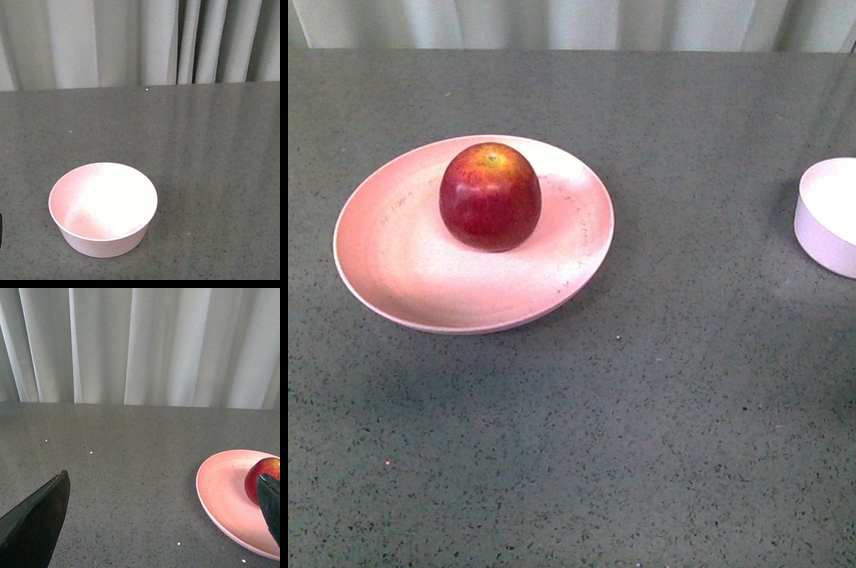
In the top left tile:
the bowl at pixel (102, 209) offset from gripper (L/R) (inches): 1.0 left
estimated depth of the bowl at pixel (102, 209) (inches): 16.8
